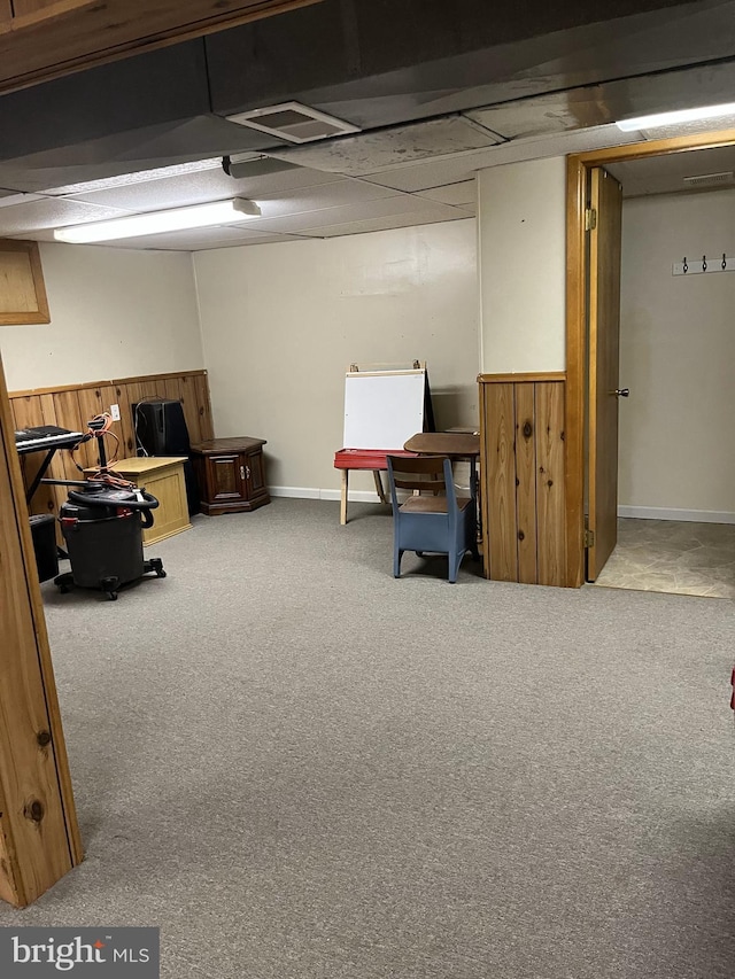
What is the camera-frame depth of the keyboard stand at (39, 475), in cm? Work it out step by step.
Opposite edges: (44, 443), (27, 507)
Actual size parallel to the image plane ≈ 42.0 cm
Size in pixels = √((44 − 27)² + (507 − 443)²) = 66 px
Focal length ≈ 730 px
Depth = focal length × actual size ÷ size in pixels = 730 × 42.0 ÷ 66 = 464.5 cm
